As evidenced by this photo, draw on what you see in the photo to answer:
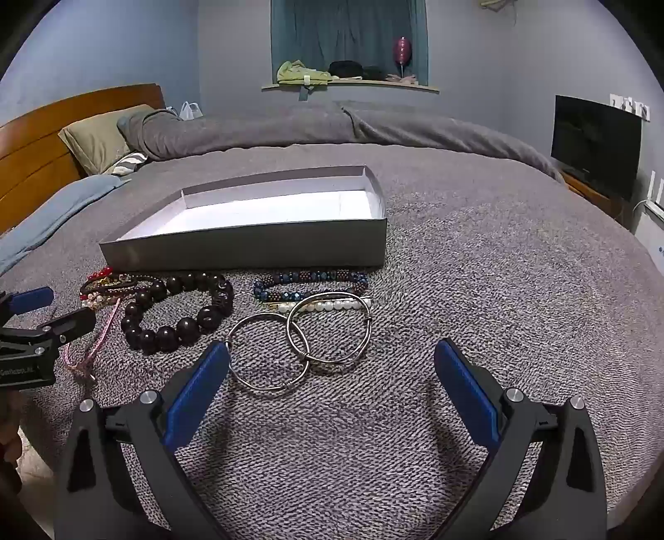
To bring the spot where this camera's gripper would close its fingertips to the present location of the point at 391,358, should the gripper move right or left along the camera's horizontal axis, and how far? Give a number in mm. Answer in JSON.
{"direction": "right", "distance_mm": 32}

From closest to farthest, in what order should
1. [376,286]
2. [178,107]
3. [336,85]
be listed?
[376,286] → [178,107] → [336,85]

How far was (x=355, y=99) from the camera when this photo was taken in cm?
190.9

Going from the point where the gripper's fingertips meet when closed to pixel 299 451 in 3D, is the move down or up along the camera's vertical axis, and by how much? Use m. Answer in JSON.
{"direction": "down", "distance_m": 0.046}

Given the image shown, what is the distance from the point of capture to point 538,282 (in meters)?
0.157

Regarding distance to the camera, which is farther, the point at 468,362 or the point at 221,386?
the point at 221,386

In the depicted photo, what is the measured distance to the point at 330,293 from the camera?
0.159 m

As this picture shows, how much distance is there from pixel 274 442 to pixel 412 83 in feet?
8.650

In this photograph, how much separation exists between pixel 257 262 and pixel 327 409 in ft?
0.390

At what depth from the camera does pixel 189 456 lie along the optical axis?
3.49 inches

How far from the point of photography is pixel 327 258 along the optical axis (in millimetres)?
183

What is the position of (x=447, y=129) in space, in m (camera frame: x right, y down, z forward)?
(0.386, -0.463, 0.668)

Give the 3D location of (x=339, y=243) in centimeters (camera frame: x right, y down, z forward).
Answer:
(0.7, -2.0, 17.6)

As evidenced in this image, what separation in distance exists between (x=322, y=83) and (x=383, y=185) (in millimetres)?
2101

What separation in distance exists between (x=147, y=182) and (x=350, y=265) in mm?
753

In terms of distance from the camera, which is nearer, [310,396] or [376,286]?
[310,396]

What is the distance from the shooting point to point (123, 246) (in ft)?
0.616

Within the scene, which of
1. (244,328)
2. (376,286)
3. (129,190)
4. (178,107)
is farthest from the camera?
(178,107)

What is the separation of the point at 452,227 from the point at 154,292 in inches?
10.95

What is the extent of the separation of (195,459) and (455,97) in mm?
2690

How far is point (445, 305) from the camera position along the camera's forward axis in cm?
14.8

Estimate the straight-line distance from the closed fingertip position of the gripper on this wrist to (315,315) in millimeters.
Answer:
25

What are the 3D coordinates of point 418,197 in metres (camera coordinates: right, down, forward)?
(0.117, -0.098, 0.310)

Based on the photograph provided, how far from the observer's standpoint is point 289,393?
11.8cm

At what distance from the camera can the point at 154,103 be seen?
46.66 inches

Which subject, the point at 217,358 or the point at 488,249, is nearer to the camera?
the point at 217,358

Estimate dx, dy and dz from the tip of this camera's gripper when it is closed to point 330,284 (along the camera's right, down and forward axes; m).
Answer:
(0.001, -0.028, 0.047)
